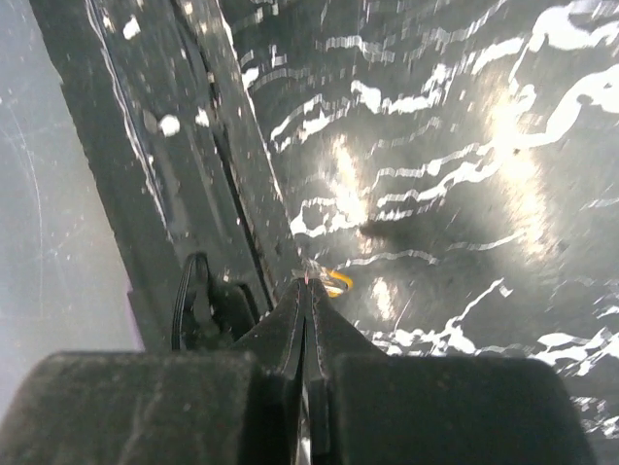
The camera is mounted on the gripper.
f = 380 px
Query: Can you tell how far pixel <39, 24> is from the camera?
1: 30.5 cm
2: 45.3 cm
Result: 1
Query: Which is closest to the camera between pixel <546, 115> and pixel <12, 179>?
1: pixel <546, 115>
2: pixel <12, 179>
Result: 1
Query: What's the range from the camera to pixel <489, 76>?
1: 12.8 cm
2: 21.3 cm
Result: 2
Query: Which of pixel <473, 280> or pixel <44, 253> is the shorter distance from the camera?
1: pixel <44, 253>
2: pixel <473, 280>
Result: 2
